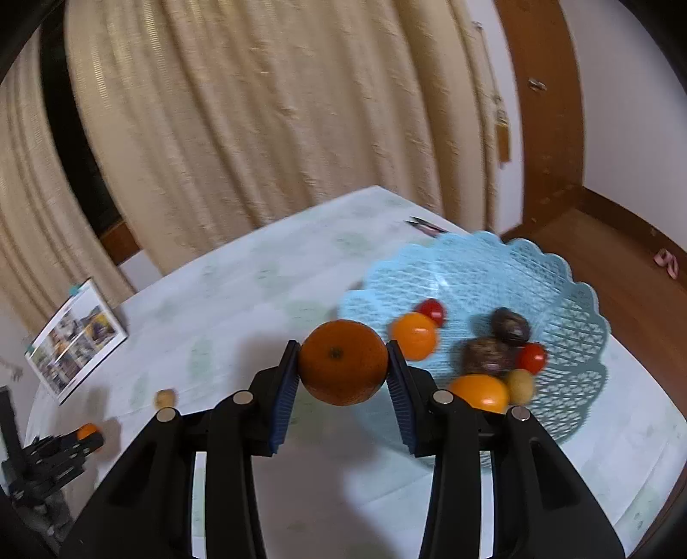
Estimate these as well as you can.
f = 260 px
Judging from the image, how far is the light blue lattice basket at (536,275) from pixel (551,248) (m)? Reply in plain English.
The light blue lattice basket at (536,275) and pixel (551,248) are 1.545 metres apart.
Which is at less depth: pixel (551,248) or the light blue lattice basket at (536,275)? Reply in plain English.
Comparing how far pixel (551,248) and the light blue lattice basket at (536,275) are from the camera, the nearer is the light blue lattice basket at (536,275).
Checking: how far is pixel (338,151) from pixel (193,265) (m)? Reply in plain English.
As the crow flies, pixel (338,151) to pixel (193,265) is 0.526 metres.
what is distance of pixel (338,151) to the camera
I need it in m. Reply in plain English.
The camera is separated from pixel (338,151) by 0.726 metres.
